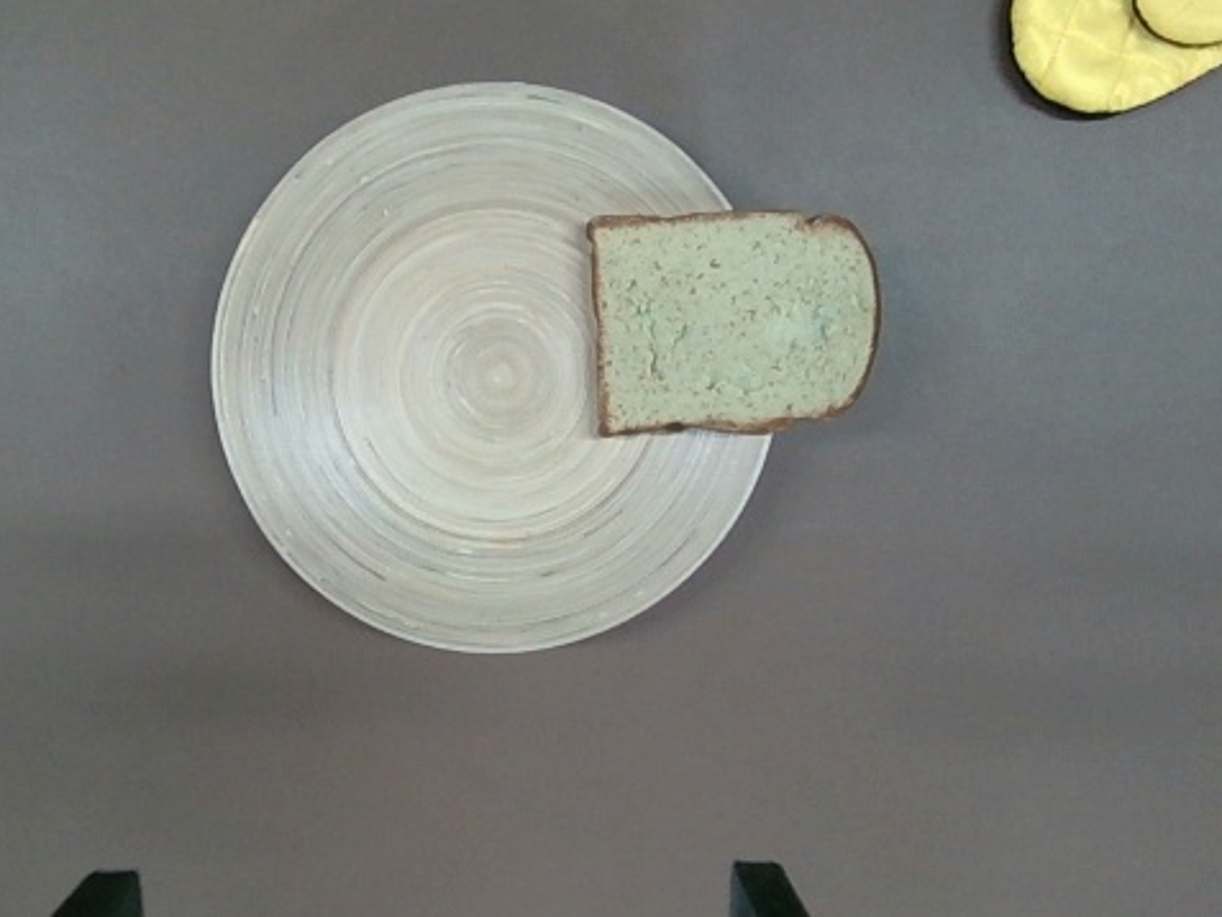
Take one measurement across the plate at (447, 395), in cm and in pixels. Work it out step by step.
True span ≈ 30.4 cm
Opposite edges: (429, 90), (533, 649)
Apparent span = √((533 - 429)² + (649 - 90)²) = 569 px
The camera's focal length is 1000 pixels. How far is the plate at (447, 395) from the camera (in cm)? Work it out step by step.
Depth = focal length × true span / apparent span = 1000 × 30.4 / 569 = 53.4 cm
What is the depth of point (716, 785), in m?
0.59
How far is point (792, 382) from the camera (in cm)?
49.8
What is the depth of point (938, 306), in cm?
54.7
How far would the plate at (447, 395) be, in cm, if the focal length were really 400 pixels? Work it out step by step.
Depth = focal length × true span / apparent span = 400 × 30.4 / 569 = 21.4 cm
